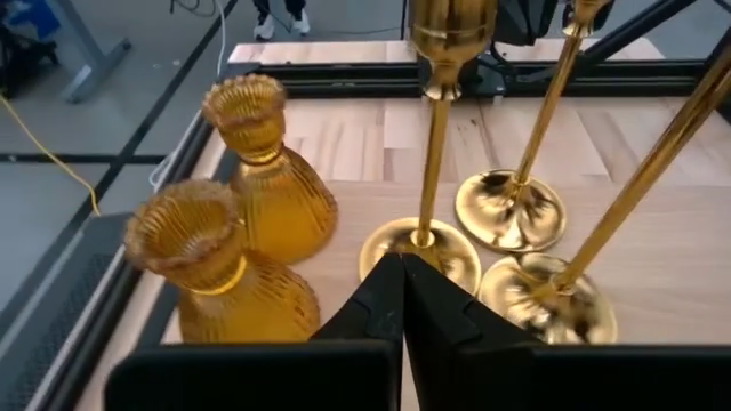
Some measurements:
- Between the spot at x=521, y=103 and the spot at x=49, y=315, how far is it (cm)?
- roughly 77.1 cm
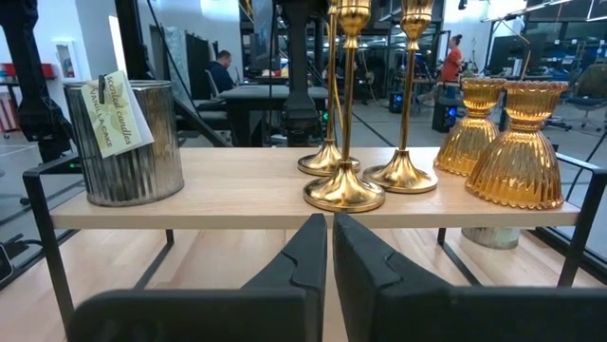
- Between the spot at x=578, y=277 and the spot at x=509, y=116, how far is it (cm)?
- roughly 29.2 cm
